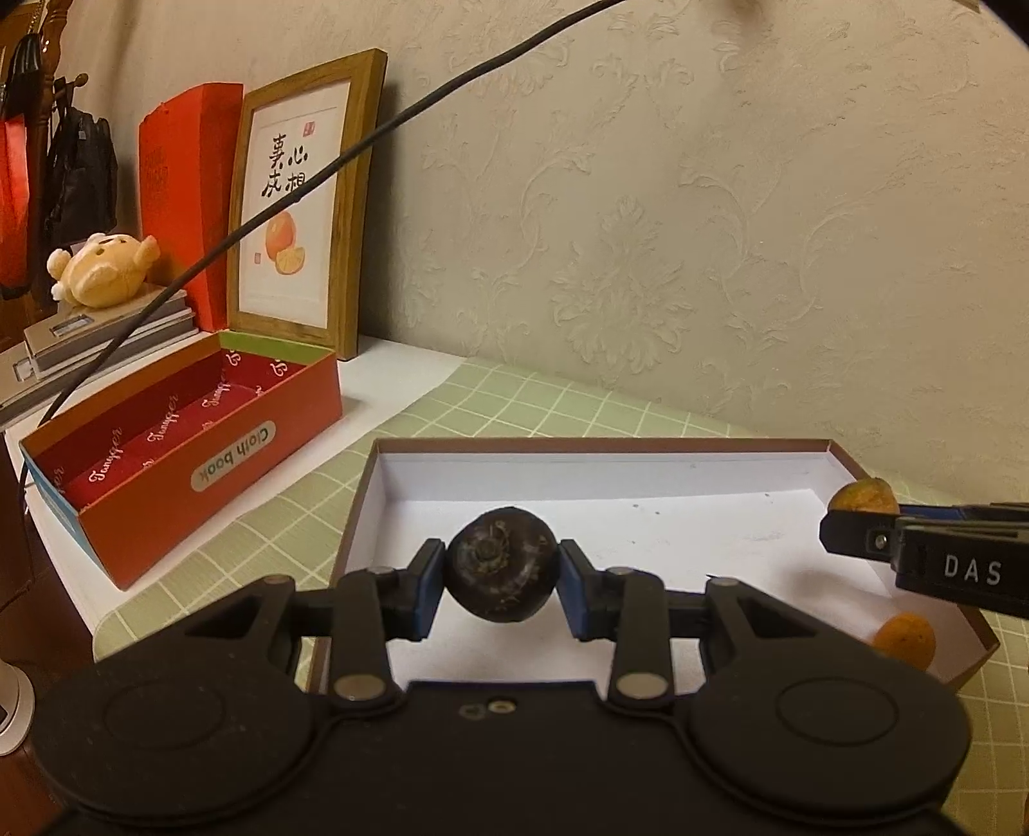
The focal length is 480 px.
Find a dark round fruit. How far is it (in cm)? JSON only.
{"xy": [501, 564], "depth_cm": 13.0}
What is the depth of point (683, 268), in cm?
38.8
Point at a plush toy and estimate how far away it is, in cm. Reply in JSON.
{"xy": [119, 274], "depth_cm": 49.3}
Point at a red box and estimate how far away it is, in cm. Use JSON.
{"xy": [187, 140], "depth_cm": 45.5}
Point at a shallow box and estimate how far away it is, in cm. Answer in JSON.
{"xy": [680, 509], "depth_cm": 30.2}
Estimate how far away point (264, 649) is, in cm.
6.7
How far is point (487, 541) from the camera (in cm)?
13.4
